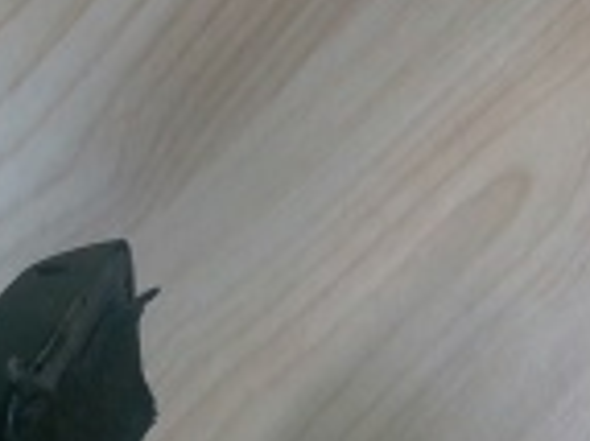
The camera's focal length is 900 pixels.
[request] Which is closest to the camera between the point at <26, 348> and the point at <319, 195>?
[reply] the point at <26, 348>
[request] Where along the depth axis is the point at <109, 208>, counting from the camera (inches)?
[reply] about 6.9 inches
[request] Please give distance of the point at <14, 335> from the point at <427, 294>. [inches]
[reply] about 3.9 inches
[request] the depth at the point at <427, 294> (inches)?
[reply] about 6.7 inches
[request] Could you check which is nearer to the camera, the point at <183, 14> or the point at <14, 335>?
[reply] the point at <14, 335>
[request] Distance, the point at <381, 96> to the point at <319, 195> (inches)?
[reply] about 1.0 inches
